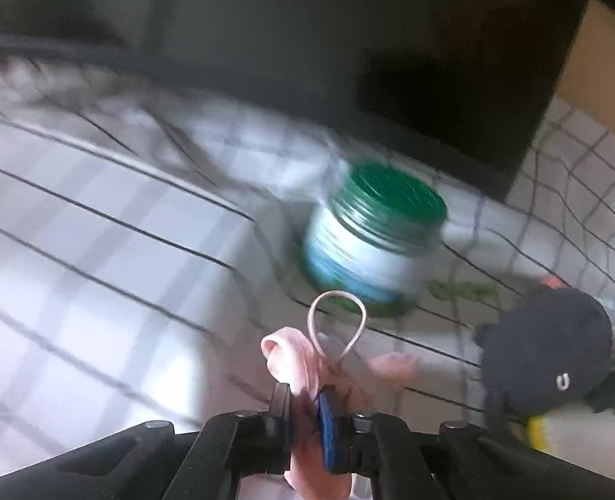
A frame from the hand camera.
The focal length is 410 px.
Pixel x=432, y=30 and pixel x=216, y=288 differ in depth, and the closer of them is pixel x=216, y=288.
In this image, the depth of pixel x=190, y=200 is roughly 22.0 centimeters.
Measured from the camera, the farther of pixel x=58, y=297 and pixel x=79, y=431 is pixel x=58, y=297.
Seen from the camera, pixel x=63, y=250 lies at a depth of 17.7 centimeters.
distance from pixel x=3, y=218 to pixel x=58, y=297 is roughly 6.8 centimeters
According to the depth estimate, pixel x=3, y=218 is 17.9 centimeters from the camera.
